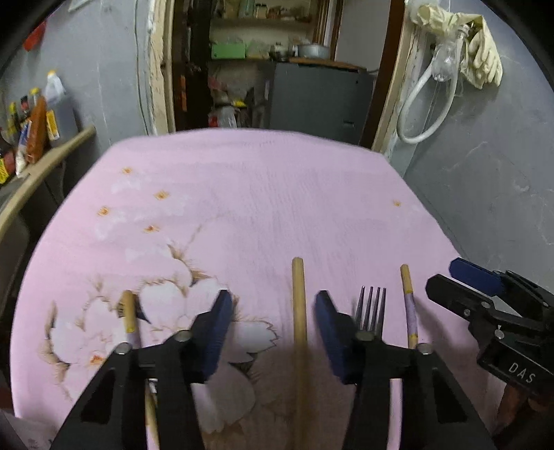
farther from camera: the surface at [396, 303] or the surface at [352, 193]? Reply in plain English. The surface at [352, 193], it's more distant.
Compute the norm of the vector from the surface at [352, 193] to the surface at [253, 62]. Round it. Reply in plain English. Somewhere around 69 inches.
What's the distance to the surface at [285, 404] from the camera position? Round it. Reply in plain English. Roughly 4 inches.
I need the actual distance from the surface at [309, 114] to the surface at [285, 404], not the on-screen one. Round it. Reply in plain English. The distance is about 40 inches.
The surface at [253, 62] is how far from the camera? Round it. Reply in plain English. I'd estimate 50 inches.
